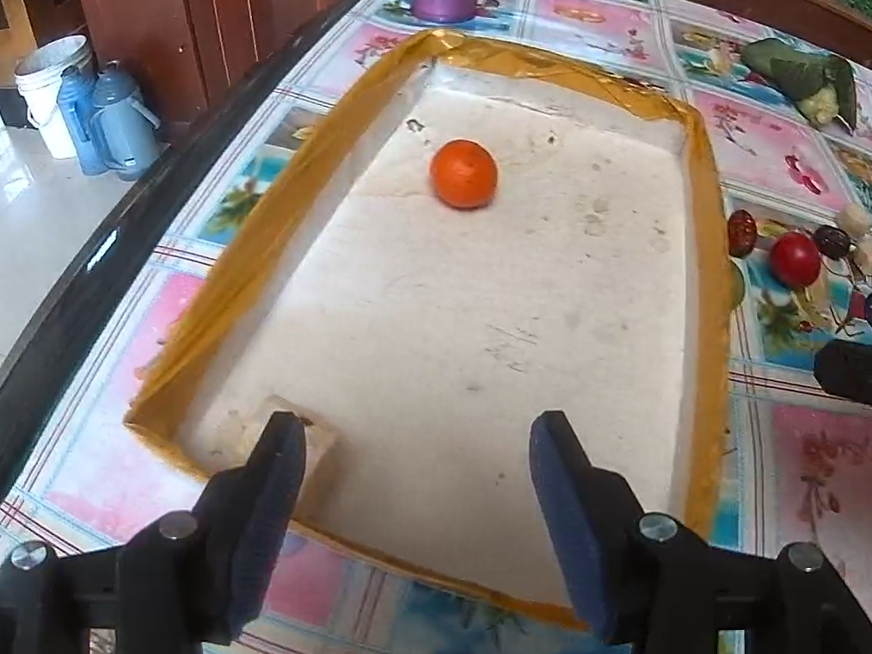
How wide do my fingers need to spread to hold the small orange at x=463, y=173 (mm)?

33 millimetres.

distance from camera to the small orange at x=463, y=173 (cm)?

25.2 centimetres.

